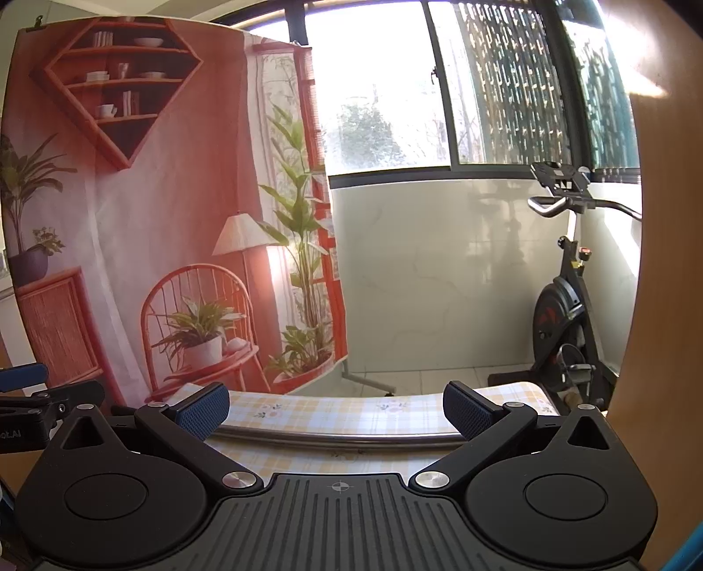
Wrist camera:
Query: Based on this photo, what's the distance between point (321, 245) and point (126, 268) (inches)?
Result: approximately 31.6 inches
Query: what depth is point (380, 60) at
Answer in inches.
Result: approximately 52.6 inches
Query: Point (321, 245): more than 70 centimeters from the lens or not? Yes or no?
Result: yes
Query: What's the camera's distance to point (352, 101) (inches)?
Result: approximately 56.4 inches
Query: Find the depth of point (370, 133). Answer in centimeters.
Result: approximately 147.8 centimeters
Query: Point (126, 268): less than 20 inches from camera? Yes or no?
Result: no
